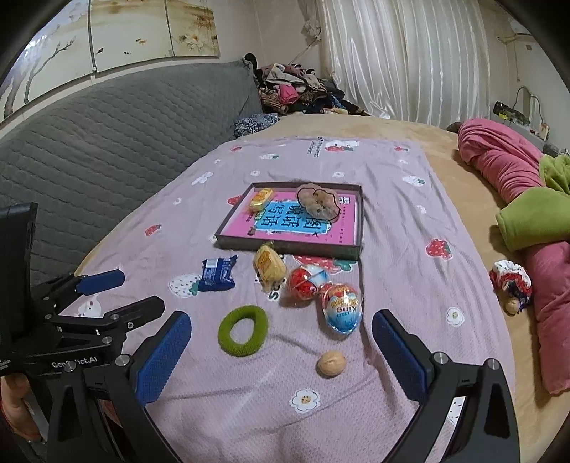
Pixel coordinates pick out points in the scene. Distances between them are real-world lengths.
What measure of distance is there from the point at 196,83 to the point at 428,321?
1450 mm

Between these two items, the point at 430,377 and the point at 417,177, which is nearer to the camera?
the point at 430,377

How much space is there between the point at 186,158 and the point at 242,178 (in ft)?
1.57

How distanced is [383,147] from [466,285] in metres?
0.69

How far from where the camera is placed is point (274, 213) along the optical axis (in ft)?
1.75

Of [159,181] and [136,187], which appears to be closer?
[136,187]

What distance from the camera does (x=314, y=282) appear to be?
309 mm

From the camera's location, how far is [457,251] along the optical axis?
1.134 feet

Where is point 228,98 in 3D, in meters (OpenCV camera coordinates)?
(-0.369, -1.010, 1.182)

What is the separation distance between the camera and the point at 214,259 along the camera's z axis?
0.41 m

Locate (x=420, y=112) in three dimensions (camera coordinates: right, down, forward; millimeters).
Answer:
(1623, -1612, 1821)

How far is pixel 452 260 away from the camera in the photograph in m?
0.33

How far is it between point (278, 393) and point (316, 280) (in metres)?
0.17

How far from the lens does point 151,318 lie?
0.472ft

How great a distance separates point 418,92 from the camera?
1663 millimetres

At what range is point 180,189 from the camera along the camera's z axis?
0.71 m

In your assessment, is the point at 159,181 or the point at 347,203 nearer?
the point at 347,203
